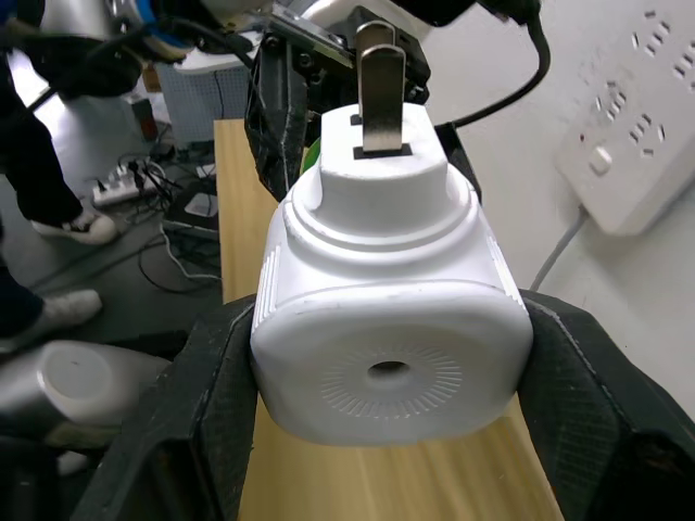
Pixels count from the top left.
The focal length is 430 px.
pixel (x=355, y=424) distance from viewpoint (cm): 9.5
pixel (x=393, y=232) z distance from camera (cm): 7.4
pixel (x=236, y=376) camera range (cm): 7.6
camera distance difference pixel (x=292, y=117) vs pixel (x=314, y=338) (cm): 6.3
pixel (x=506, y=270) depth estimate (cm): 8.2
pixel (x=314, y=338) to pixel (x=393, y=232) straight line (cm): 2.3
